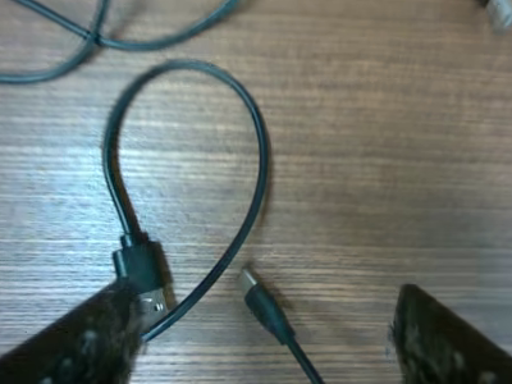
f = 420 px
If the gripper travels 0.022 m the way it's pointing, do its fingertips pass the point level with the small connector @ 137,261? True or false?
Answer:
false
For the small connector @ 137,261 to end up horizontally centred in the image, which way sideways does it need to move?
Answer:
right
